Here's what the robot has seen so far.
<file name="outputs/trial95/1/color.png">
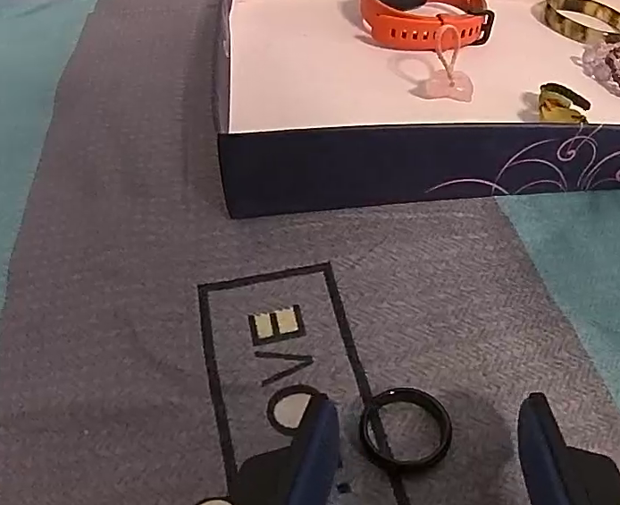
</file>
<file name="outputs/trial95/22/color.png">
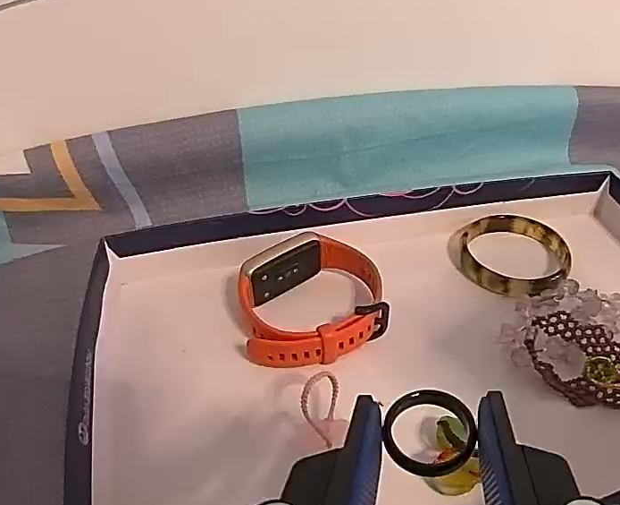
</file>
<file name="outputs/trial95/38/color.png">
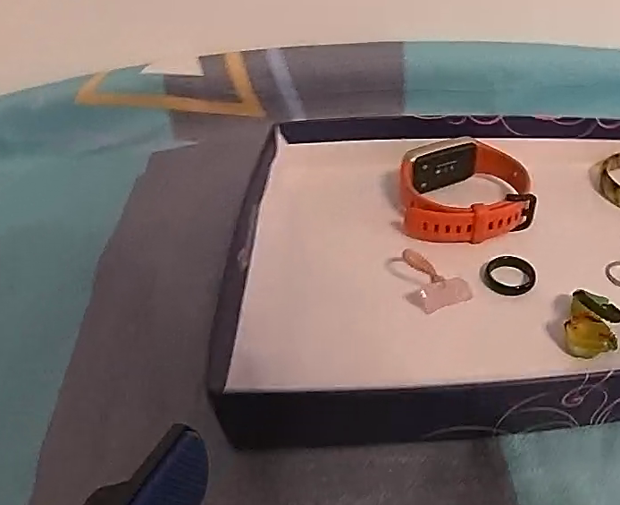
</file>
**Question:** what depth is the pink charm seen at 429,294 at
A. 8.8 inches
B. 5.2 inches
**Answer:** A.

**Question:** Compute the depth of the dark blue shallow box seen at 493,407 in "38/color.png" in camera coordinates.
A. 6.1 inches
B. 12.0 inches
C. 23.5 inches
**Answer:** A.

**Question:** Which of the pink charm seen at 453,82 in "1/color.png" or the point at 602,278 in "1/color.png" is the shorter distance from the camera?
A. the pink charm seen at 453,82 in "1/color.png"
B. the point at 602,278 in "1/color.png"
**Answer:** B.

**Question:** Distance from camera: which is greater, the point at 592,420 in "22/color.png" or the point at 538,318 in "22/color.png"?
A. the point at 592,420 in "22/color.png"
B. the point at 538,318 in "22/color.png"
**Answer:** B.

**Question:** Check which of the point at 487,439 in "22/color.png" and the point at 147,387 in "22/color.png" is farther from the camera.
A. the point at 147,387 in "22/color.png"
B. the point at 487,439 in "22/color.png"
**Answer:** A.

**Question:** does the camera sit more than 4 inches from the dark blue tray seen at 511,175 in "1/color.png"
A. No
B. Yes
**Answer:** B.

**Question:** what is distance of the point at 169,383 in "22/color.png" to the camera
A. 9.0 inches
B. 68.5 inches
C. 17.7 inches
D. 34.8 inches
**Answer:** A.

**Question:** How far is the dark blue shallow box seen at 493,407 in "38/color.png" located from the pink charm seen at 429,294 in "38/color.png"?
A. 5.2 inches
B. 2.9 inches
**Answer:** B.

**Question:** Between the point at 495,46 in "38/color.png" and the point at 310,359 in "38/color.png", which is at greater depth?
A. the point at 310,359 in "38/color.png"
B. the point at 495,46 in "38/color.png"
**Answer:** B.

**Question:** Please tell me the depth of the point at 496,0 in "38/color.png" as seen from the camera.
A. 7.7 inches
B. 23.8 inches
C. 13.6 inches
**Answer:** C.

